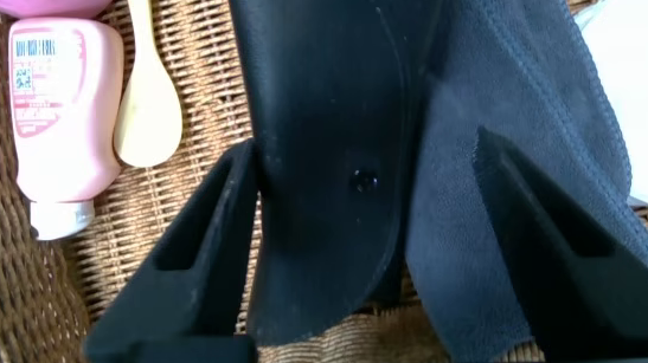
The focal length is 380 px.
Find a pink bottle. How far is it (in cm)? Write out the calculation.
Pixel: (65, 102)
Opposite edges: (65, 18), (65, 226)
Size in the image = 226 - 18 = 208 px
Real size: about 10.5 cm
Depth = focal length * real size / size in the image = 380 * 10.5 / 208 = 19.2 cm
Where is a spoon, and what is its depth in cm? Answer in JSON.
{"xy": [147, 102], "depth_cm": 20.8}
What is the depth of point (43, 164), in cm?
18.9
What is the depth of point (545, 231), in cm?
8.3
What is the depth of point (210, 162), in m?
0.213
